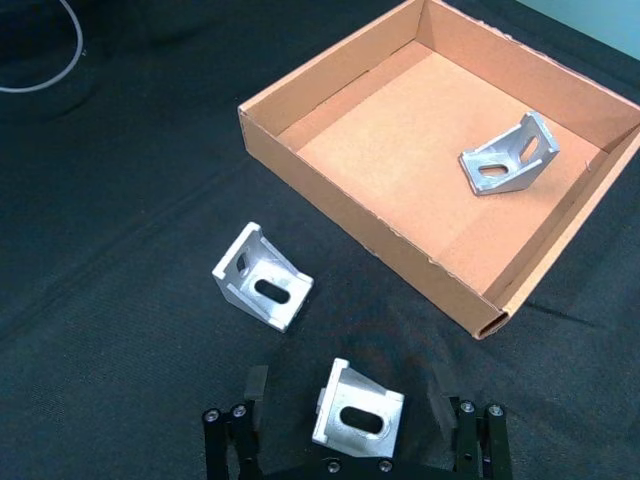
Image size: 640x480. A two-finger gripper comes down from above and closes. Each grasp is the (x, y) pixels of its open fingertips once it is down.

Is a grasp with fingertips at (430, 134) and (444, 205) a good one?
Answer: No

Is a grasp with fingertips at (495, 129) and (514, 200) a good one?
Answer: Yes

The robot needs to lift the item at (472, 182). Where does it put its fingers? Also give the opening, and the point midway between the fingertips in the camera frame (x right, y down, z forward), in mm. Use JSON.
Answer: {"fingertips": [[491, 125], [531, 205]], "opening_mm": 72, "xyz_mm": [132, -54, 271]}

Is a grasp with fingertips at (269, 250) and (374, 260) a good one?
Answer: No

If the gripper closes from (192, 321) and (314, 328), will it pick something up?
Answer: No

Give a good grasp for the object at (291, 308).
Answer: [[201, 278], [316, 286]]

